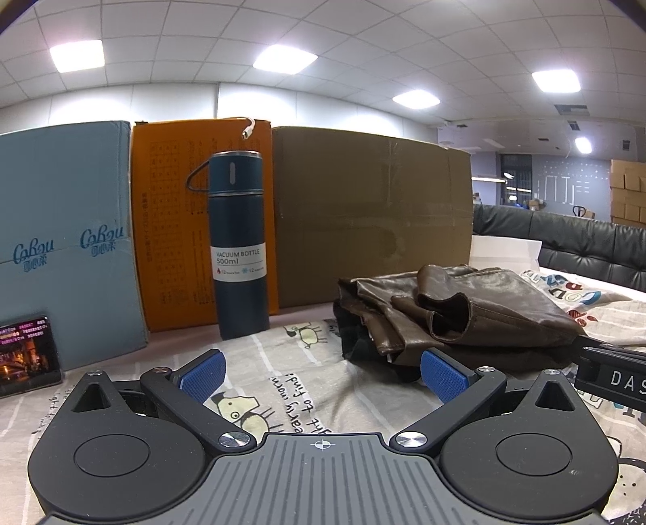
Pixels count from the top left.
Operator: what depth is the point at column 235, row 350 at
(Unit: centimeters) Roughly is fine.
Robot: 29
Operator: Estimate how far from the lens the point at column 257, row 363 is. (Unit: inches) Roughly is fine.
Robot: 11
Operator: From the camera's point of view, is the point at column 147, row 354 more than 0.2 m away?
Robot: yep
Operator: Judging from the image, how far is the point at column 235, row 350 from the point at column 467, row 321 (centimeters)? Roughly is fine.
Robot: 22
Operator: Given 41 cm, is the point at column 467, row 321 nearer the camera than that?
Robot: yep
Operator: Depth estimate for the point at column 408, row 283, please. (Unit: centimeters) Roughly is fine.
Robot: 36
